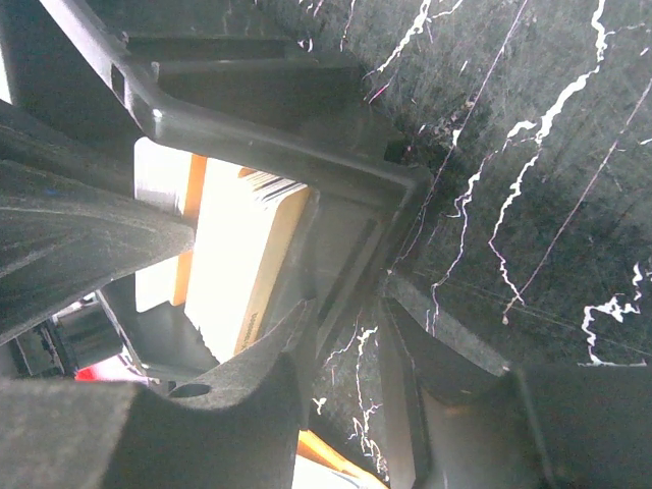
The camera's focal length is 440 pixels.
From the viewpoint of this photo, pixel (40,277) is 13.3 centimeters away.
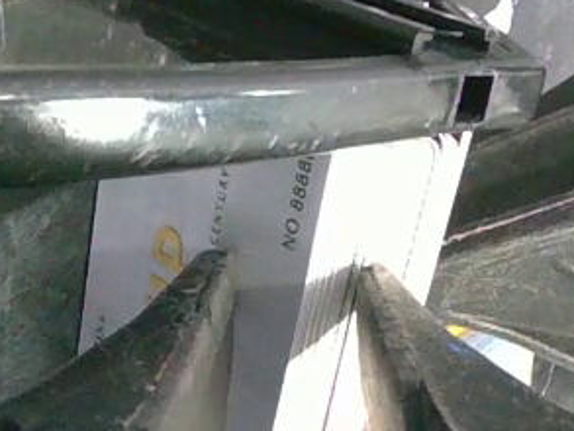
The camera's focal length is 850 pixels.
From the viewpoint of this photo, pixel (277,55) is 12.9 centimeters away.
